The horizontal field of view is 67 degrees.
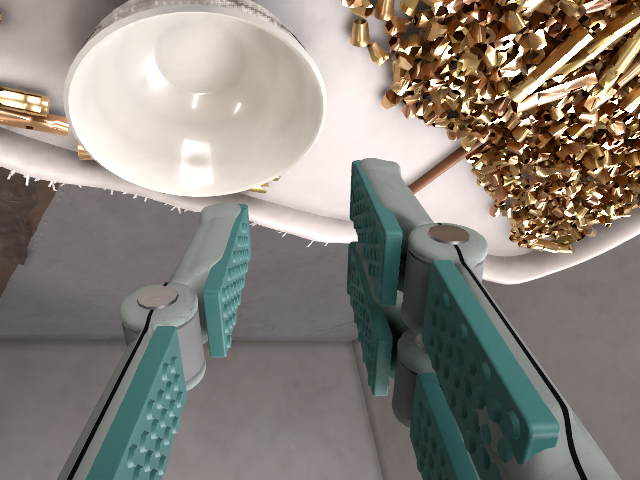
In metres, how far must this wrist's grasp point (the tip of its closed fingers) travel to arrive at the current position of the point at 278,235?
1.150

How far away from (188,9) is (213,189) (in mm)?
110

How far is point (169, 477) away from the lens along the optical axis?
1518 mm

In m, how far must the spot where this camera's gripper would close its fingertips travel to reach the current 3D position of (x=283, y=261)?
1.279

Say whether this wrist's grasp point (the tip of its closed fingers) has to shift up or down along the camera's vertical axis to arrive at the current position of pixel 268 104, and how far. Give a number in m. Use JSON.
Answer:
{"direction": "up", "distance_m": 0.079}

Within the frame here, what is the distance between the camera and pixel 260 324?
1790 millimetres

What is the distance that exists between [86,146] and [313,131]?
0.352 ft

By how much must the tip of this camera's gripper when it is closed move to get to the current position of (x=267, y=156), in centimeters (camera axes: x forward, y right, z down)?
(13.7, -2.4, -5.2)

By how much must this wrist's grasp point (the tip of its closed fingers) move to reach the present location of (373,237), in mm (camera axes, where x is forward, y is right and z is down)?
(-26, 17, -6)

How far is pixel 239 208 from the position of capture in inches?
5.37

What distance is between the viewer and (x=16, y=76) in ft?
0.797

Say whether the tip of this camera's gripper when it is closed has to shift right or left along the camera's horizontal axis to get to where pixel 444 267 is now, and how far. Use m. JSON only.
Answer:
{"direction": "right", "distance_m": 0.027}

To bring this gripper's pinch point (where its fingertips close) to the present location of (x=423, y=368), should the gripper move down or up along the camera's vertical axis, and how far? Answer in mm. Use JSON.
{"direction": "down", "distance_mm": 21}

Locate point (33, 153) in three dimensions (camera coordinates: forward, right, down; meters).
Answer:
(0.277, -0.165, -0.050)

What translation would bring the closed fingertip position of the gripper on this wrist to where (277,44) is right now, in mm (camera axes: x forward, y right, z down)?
(96, -15, -97)

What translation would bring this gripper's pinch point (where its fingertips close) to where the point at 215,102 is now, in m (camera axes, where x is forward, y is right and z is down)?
(0.136, -0.053, -0.081)

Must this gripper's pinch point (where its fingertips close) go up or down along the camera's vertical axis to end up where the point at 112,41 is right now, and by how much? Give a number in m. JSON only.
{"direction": "up", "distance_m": 0.091}

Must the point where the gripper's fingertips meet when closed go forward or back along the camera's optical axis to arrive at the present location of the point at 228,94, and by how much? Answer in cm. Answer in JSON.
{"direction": "forward", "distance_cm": 13.4}

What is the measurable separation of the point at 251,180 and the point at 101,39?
0.109 m

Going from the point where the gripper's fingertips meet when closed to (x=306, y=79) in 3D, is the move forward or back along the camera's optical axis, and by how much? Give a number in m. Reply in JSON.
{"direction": "forward", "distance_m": 0.097}
